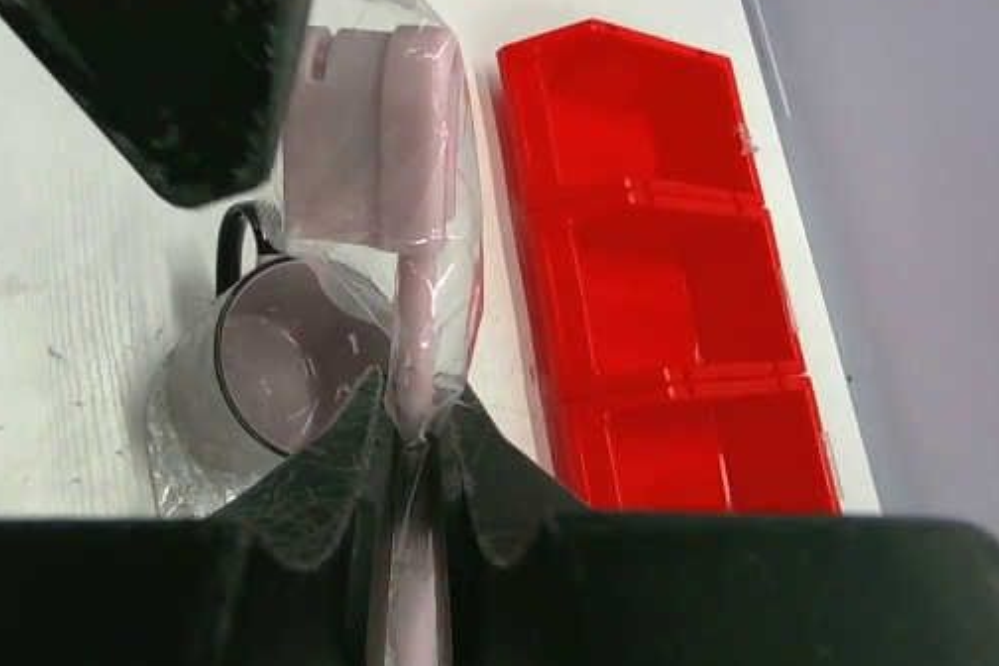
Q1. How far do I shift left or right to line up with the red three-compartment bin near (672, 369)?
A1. 14.6 cm to the right.

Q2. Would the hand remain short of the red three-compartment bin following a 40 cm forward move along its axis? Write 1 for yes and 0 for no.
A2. 0

